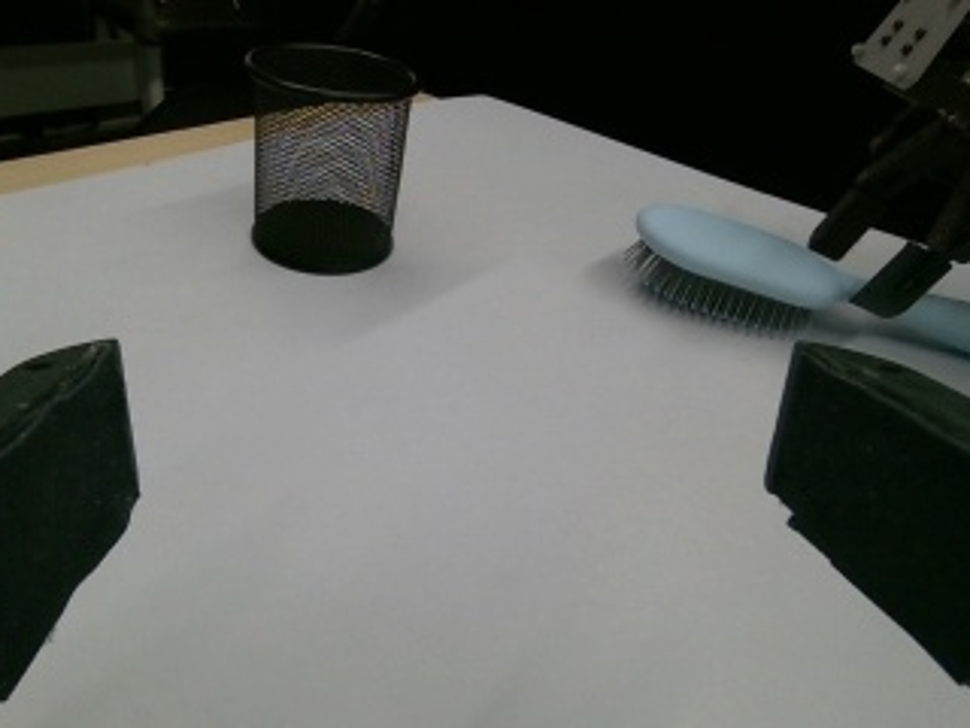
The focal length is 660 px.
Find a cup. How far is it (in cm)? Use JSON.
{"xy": [331, 235], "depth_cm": 34.9}
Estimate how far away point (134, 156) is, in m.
0.51
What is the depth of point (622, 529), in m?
0.24
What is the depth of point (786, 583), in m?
0.23
